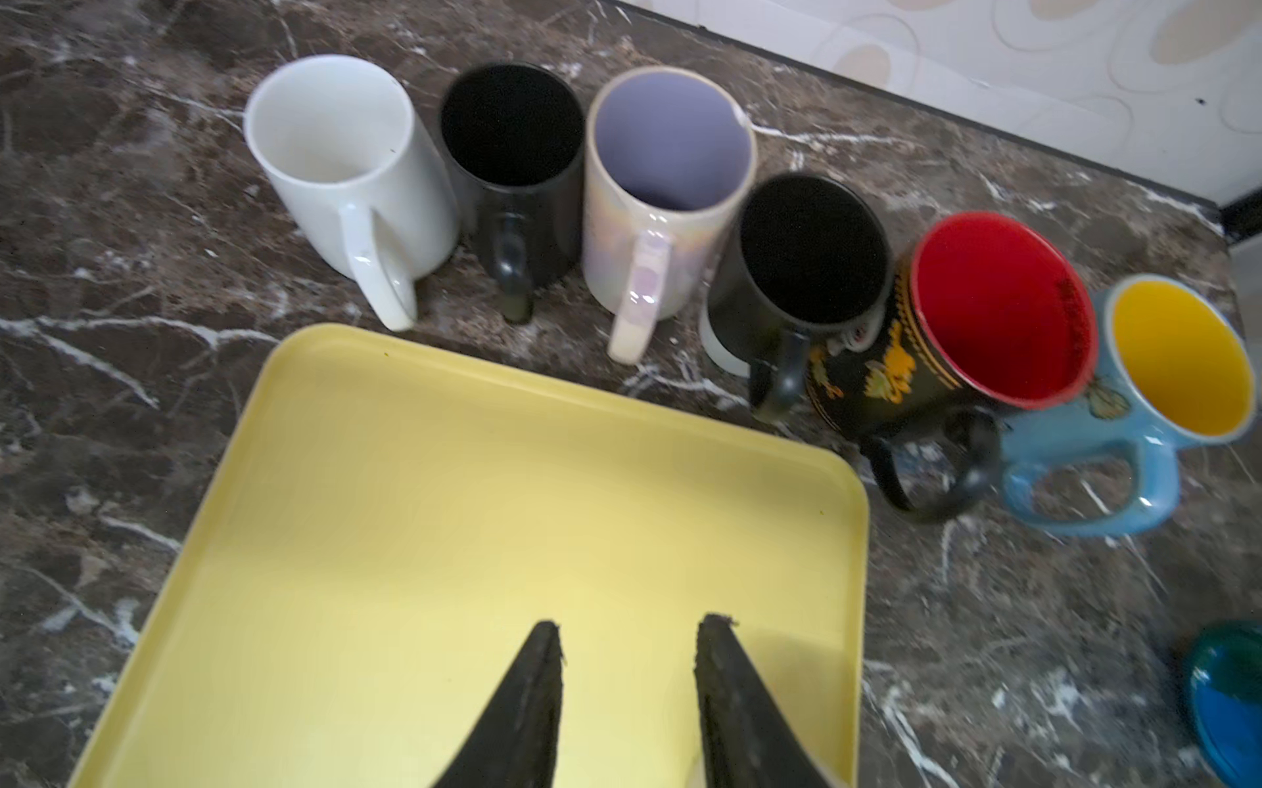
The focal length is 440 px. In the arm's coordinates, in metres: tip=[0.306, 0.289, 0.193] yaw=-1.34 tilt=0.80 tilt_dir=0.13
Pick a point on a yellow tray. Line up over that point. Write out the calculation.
Yellow tray: pixel (440, 499)
Going straight down, the gripper lands at: (596, 582)
Offset right in the image ≈ -0.094 m
Offset up in the image ≈ 0.045 m
Image right, in the arm's axes = (cos(yaw), sin(yaw)) = (cos(-1.34), sin(-1.34)) = (0.229, -0.973)
Image up, in the arm's axes = (-sin(yaw), cos(yaw)) = (0.973, 0.229)
Move = offset right · image right + offset up · image up = -0.094 · (0.229, -0.973) + 0.045 · (0.973, 0.229) = (0.022, 0.102) m
Goal = tip + move = (0.306, 0.289) + (0.022, 0.102) = (0.328, 0.391) m
Length of the move = √(0.022² + 0.102²) = 0.104 m
Lined up before moving (within 0.02 m)? 0.104 ≥ 0.02, so no
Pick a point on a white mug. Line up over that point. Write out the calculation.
White mug: pixel (339, 140)
Going straight down, the gripper lands at: (596, 582)
Offset right in the image ≈ -0.160 m
Offset up in the image ≈ 0.235 m
Image right, in the arm's axes = (cos(yaw), sin(yaw)) = (cos(-1.34), sin(-1.34)) = (0.229, -0.973)
Image up, in the arm's axes = (-sin(yaw), cos(yaw)) = (0.973, 0.229)
Move = offset right · image right + offset up · image up = -0.160 · (0.229, -0.973) + 0.235 · (0.973, 0.229) = (0.192, 0.209) m
Goal = tip + move = (0.306, 0.289) + (0.192, 0.209) = (0.498, 0.498) m
Length of the move = √(0.192² + 0.209²) = 0.284 m
Lined up before moving (within 0.02 m)? 0.284 ≥ 0.02, so no
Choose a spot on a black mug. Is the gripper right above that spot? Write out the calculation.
Black mug: pixel (510, 116)
Going straight down, the gripper lands at: (596, 582)
Offset right in the image ≈ -0.059 m
Offset up in the image ≈ 0.248 m
Image right, in the arm's axes = (cos(yaw), sin(yaw)) = (cos(-1.34), sin(-1.34)) = (0.229, -0.973)
Image up, in the arm's axes = (-sin(yaw), cos(yaw)) = (0.973, 0.229)
Move = offset right · image right + offset up · image up = -0.059 · (0.229, -0.973) + 0.248 · (0.973, 0.229) = (0.228, 0.114) m
Goal = tip + move = (0.306, 0.289) + (0.228, 0.114) = (0.534, 0.403) m
Length of the move = √(0.228² + 0.114²) = 0.255 m
Lined up (within 0.02 m)? 0.255 ≥ 0.02, so no
